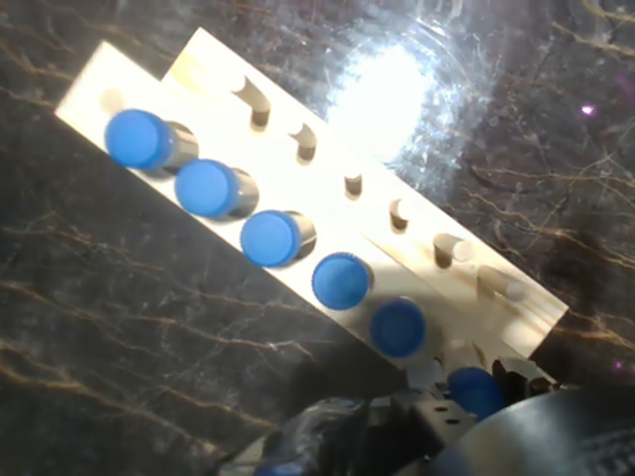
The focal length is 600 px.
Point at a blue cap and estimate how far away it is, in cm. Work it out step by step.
Location: (138, 132)
Edges: (138, 110), (138, 168)
Span in the image = 168 - 110 = 58 px
Real span ~ 2.0 cm
Depth = focal length * real span / span in the image = 600 * 2.0 / 58 = 20.7 cm
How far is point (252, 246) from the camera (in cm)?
21.3
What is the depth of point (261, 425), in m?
0.34
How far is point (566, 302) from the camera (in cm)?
32.6
